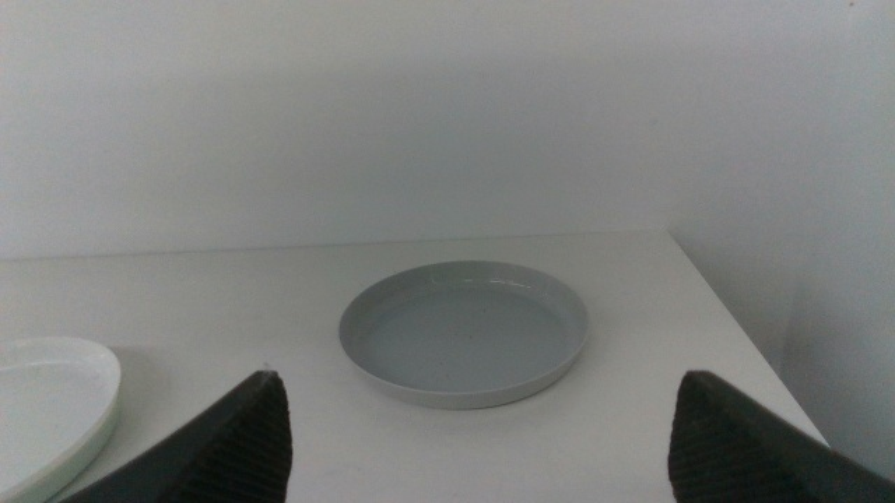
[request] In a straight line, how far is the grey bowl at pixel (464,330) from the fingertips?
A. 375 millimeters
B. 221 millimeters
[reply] A. 375 millimeters
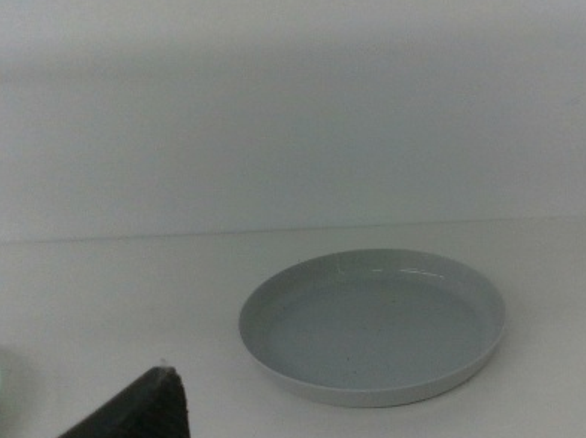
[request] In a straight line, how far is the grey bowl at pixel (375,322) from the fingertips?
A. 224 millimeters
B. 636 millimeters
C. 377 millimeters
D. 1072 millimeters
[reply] C. 377 millimeters
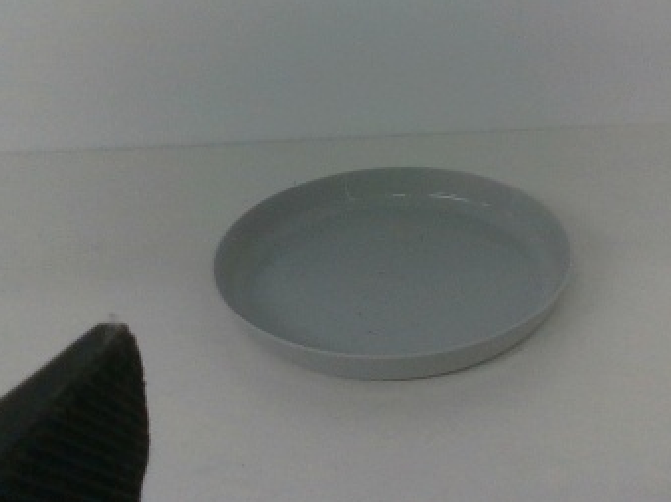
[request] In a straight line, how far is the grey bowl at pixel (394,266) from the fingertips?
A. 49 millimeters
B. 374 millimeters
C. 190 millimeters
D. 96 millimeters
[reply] B. 374 millimeters
